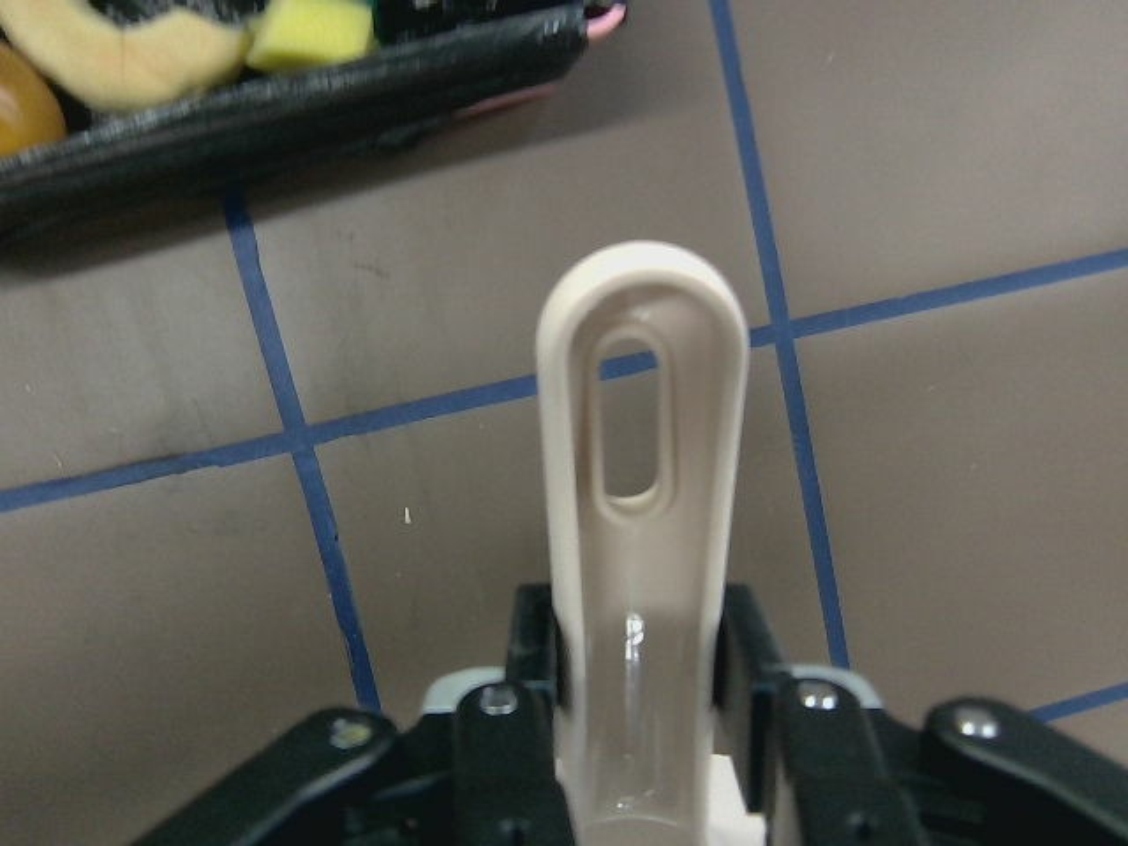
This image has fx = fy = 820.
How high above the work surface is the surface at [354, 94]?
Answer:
around 9.3cm
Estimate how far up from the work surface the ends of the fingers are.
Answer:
around 24.4cm
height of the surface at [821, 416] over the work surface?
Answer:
around 0.0cm
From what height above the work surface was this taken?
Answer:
around 39.5cm
